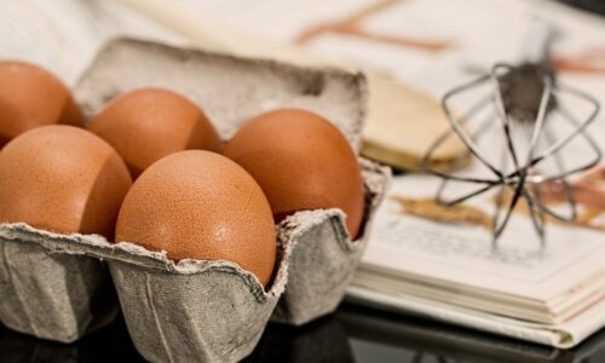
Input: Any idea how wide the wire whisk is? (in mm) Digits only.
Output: 64
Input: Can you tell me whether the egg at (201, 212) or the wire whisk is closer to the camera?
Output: egg
